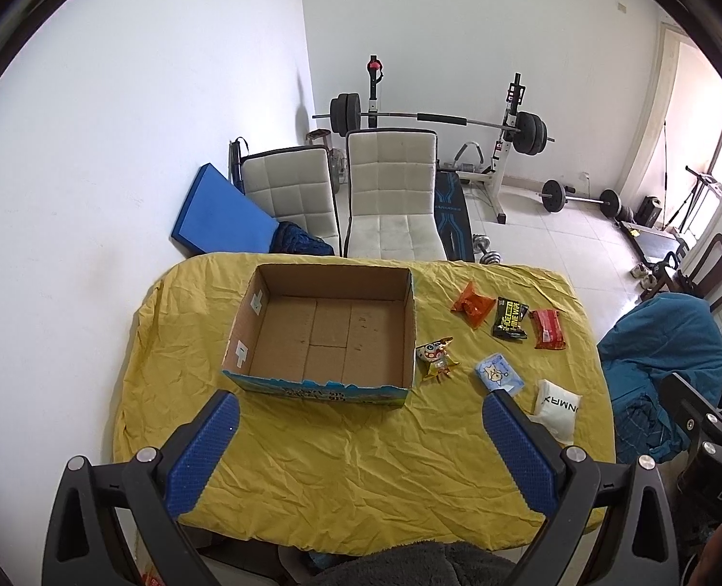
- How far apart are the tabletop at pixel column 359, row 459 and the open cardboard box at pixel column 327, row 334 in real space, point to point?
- 24.4 cm
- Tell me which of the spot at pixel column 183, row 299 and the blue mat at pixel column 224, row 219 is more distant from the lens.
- The blue mat at pixel column 224, row 219
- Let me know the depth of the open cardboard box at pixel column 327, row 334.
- 56.8 cm
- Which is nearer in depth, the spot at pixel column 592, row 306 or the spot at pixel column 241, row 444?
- The spot at pixel column 241, row 444
